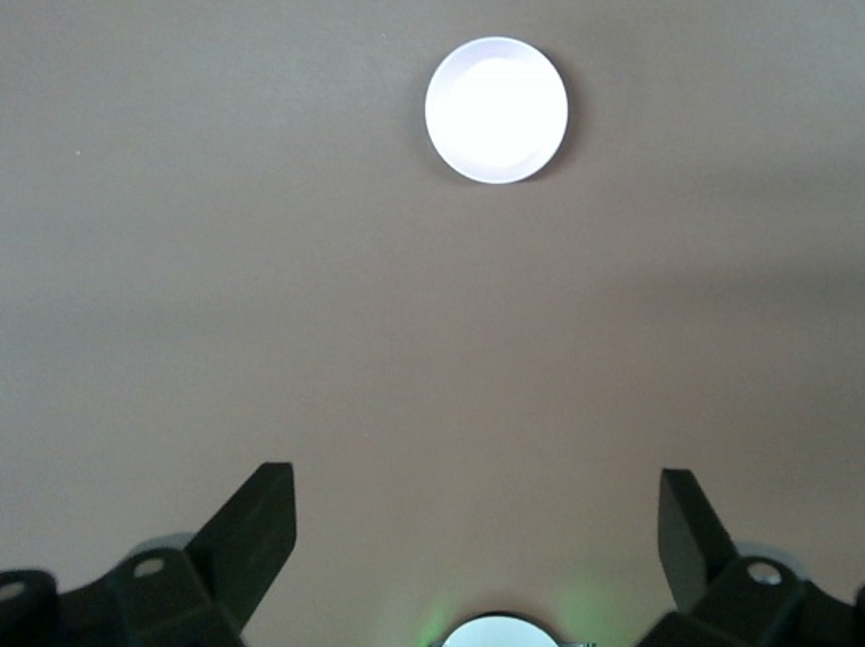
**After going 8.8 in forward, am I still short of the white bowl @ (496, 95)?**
Yes.

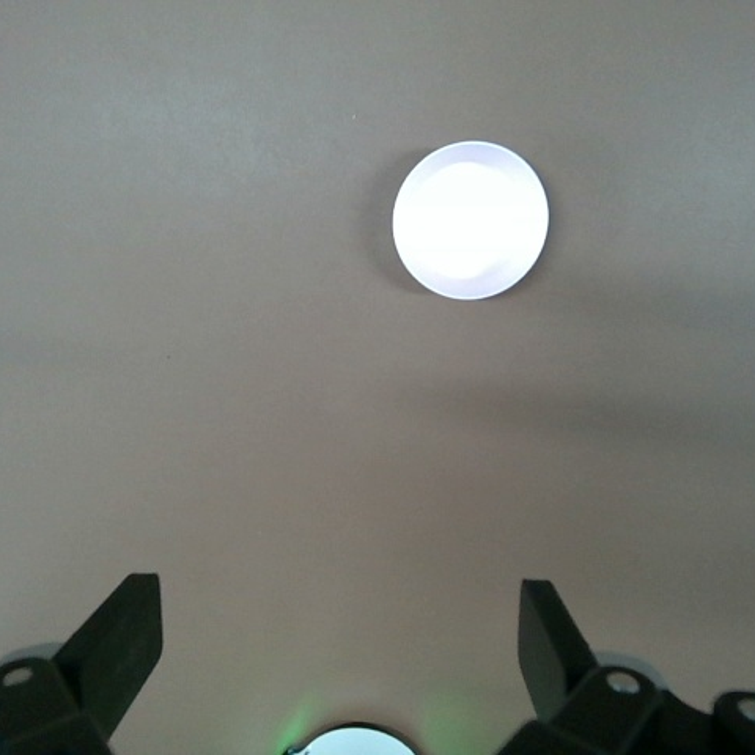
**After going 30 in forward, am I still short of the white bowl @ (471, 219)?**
No.

